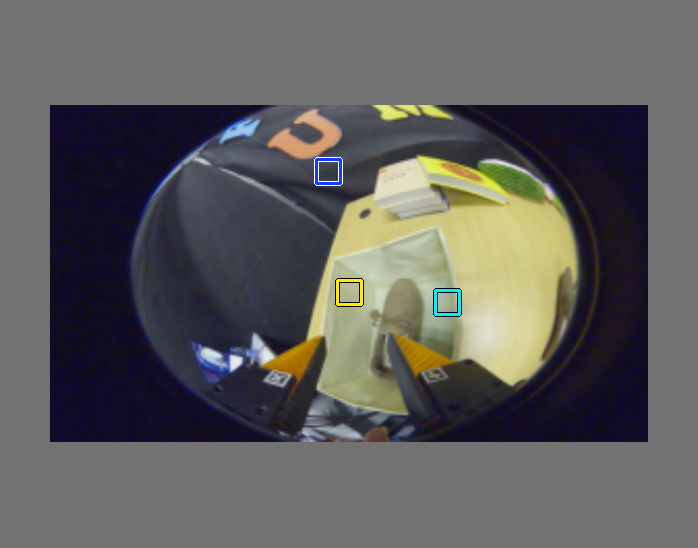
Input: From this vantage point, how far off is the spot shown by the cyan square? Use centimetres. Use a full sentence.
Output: The distance between the lens and the spot shown by the cyan square is 27.9 cm.
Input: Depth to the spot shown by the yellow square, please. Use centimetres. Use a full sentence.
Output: The distance from the camera to the spot shown by the yellow square comes out to 30.3 cm.
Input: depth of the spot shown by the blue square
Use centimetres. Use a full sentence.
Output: In camera coordinates, the spot shown by the blue square has a depth of 55.3 cm.
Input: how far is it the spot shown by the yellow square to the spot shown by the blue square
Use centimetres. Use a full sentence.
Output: distance from the spot shown by the yellow square to the spot shown by the blue square is roughly 68.2 cm
